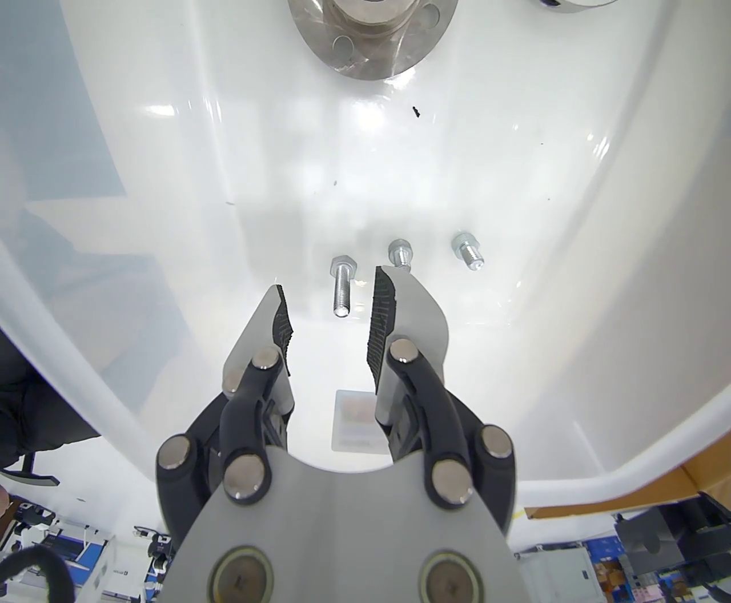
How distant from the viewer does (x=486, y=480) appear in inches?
2.38

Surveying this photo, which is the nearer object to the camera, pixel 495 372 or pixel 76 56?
pixel 76 56

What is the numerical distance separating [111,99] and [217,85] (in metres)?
0.05

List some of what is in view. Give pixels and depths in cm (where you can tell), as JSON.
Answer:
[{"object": "long bolt", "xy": [342, 284], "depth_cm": 14.2}, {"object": "clear plastic tray", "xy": [572, 342]}, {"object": "round metal disc", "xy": [369, 40], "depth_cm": 8.8}]

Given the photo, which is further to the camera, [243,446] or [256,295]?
[256,295]

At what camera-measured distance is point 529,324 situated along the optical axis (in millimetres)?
178

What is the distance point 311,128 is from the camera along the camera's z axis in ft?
0.37

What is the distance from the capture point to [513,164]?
118 mm

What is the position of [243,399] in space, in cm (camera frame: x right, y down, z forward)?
(-2.9, 2.9, 7.4)

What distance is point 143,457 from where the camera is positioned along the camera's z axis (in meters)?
0.09

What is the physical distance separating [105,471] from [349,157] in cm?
317.8

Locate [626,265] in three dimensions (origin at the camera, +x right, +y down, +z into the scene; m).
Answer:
(0.162, -0.016, 0.147)

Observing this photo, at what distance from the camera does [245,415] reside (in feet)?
0.23

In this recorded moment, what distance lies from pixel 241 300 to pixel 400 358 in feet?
0.41

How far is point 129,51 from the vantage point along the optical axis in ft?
0.32

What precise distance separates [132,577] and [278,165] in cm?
510.8

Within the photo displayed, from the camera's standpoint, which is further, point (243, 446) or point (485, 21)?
point (485, 21)

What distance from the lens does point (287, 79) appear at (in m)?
0.10
